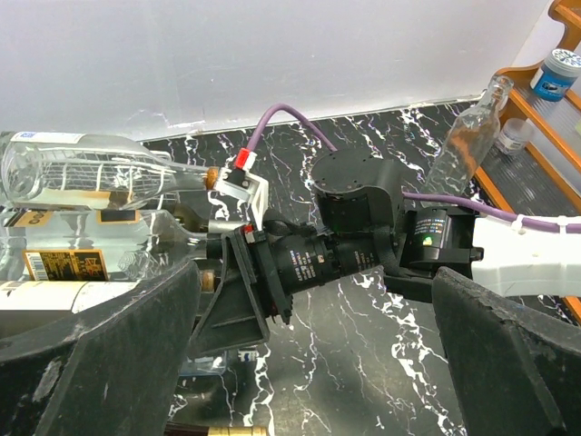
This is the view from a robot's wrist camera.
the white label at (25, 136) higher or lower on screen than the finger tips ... higher
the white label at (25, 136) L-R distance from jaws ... left: 32.1 cm
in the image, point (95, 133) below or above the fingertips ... above
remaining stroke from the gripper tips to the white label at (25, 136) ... 26.3 cm
